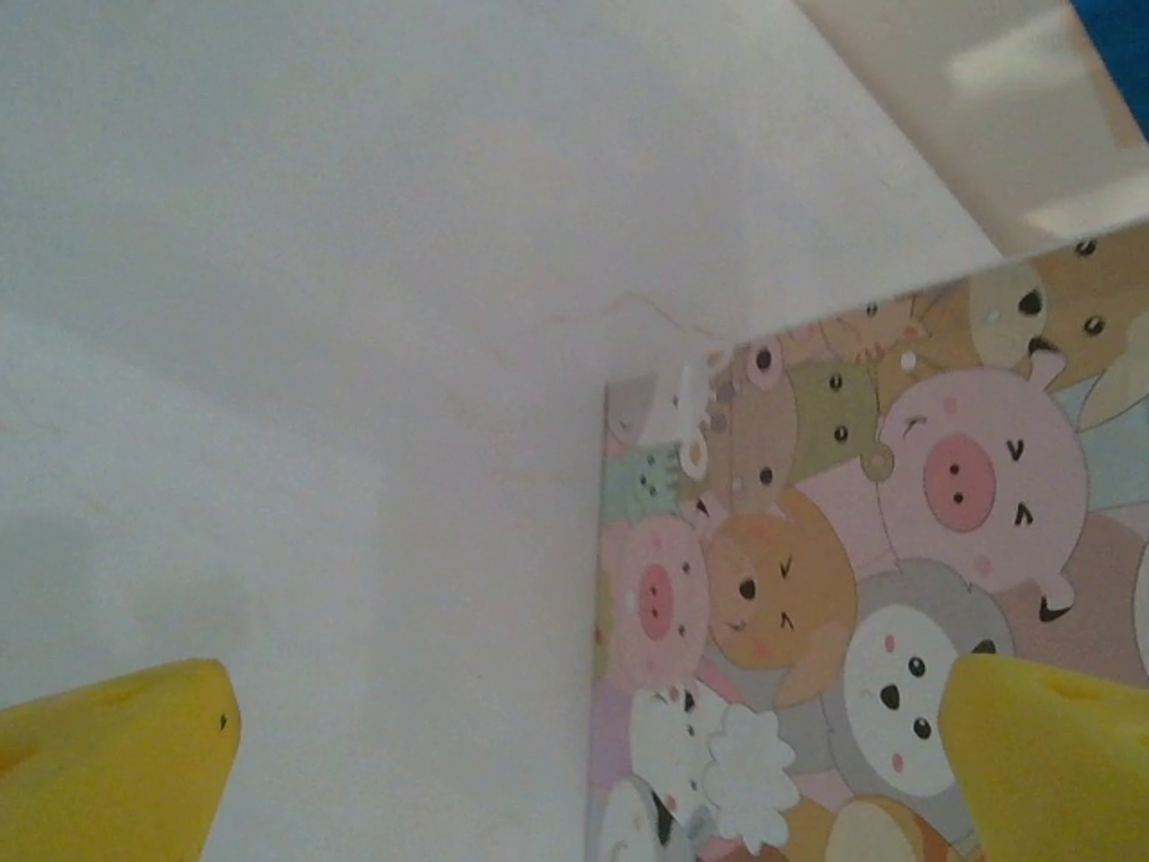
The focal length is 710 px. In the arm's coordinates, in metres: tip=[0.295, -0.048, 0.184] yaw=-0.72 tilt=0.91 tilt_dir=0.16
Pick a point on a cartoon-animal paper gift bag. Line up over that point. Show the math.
Cartoon-animal paper gift bag: at (880, 492)
Where the gripper would land: (246, 627)
Gap right in the image ≈ 0.141 m
Gap up in the image ≈ 0.039 m
Image right, in the arm's axes = (cos(yaw), sin(yaw)) = (cos(-0.72), sin(-0.72)) = (0.752, -0.659)
Image up, in the arm's axes = (-sin(yaw), cos(yaw)) = (0.659, 0.752)
Move = gap right × image right + gap up × image up = 0.141 × (0.752, -0.659) + 0.039 × (0.659, 0.752) = (0.132, -0.064) m
Target = tip + move = (0.295, -0.048) + (0.132, -0.064) = (0.427, -0.112) m
Distance to move = √(0.132² + (-0.064)²) = 0.147 m
Lined up to begin with (within 0.02 m)? 0.147 ≥ 0.02, so no
